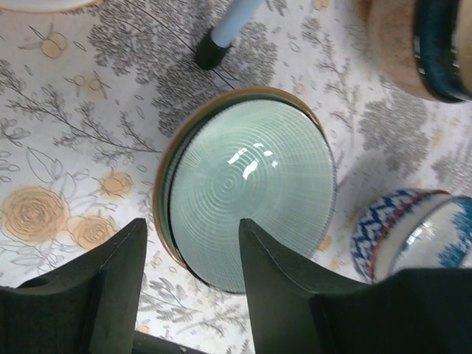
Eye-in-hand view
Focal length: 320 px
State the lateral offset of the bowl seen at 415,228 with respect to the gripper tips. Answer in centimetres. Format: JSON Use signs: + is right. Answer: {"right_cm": 17.2}
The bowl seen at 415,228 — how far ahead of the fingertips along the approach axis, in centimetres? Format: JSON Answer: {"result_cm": 4.8}
